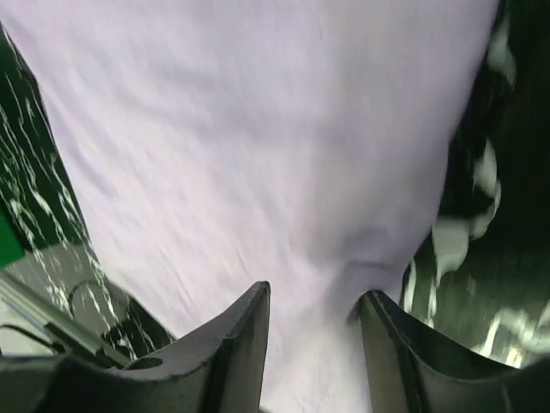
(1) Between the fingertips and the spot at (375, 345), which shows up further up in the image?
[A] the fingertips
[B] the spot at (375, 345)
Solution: A
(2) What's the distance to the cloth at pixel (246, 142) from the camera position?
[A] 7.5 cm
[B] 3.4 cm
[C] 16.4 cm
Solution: C
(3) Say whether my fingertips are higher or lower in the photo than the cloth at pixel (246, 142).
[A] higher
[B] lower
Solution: B
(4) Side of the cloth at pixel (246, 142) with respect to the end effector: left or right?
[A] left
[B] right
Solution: A
